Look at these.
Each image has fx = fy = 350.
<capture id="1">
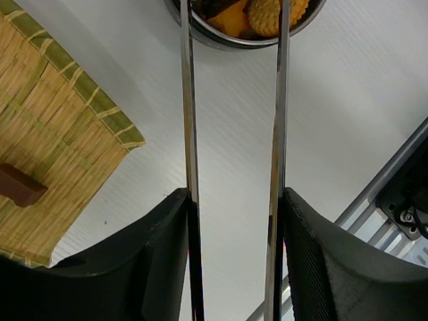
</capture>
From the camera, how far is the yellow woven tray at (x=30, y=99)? 25.5 centimetres
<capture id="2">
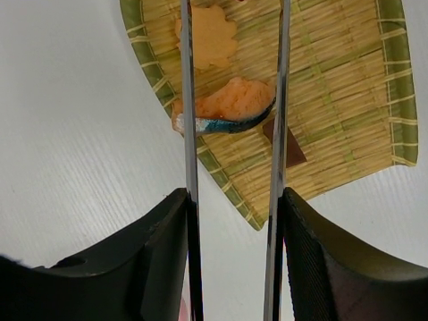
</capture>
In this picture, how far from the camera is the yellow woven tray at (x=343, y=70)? 23.8 centimetres
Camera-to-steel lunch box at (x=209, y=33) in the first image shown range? 22.8 centimetres
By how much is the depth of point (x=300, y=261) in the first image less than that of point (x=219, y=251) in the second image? 19.1 centimetres
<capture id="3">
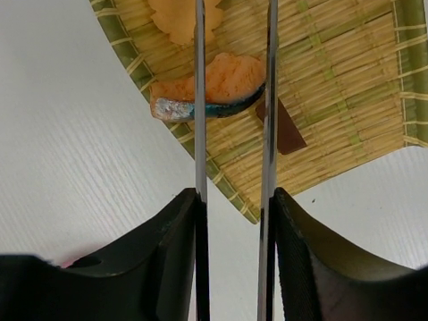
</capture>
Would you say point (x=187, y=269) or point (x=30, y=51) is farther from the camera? point (x=30, y=51)
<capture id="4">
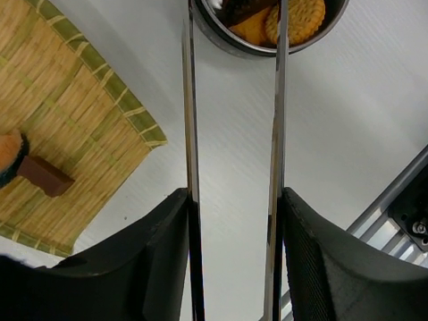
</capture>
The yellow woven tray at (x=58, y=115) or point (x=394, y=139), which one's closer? the yellow woven tray at (x=58, y=115)
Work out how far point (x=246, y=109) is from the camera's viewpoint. 31.4 centimetres
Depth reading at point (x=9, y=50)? 26.6 centimetres
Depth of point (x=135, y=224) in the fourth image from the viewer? 10.5 centimetres
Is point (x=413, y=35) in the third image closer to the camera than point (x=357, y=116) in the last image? yes
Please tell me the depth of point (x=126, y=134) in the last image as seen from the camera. 27.5 centimetres
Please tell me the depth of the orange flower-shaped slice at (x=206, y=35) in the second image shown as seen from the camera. 22.8 centimetres
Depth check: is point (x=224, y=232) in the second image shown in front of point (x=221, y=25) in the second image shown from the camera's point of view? no
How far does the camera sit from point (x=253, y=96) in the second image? 23.8 centimetres
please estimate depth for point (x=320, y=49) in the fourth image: 31.5 centimetres
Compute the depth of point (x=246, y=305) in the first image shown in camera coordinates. 34.7 centimetres
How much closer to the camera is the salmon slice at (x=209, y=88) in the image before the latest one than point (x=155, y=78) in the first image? 8.1 centimetres
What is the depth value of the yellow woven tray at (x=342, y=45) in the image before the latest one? 20.6 centimetres
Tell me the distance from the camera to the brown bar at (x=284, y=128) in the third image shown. 20.5 centimetres
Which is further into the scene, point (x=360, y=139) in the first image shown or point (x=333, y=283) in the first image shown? point (x=360, y=139) in the first image shown
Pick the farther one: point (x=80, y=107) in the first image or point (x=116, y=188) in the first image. point (x=116, y=188) in the first image
